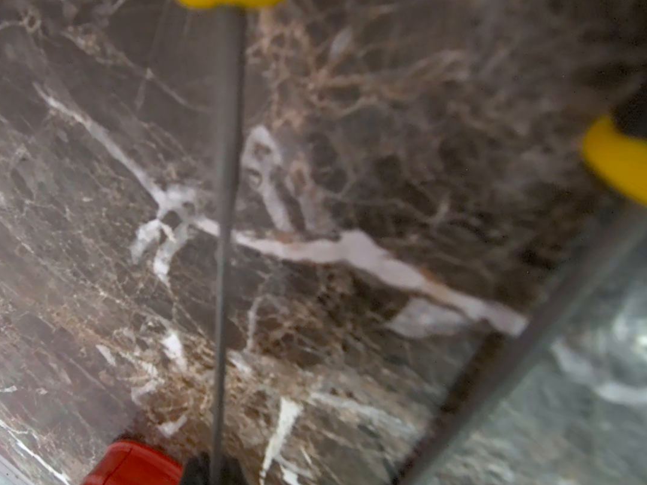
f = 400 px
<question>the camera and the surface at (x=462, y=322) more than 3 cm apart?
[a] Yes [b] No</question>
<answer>a</answer>
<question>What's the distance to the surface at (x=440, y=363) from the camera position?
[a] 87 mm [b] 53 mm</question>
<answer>a</answer>
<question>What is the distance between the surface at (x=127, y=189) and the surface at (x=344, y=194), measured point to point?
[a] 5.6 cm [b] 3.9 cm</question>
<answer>a</answer>
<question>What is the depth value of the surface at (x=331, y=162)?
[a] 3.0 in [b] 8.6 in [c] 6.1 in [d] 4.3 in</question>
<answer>a</answer>
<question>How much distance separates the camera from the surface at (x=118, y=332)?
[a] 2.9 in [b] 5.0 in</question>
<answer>b</answer>
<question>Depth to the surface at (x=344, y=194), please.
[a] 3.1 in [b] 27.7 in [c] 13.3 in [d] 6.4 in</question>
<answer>a</answer>
